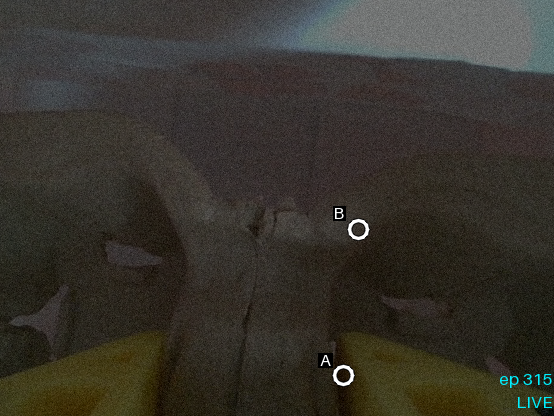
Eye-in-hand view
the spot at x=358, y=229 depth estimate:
3.1 inches
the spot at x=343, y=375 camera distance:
3.5 inches
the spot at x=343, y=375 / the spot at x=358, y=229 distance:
1.1 inches
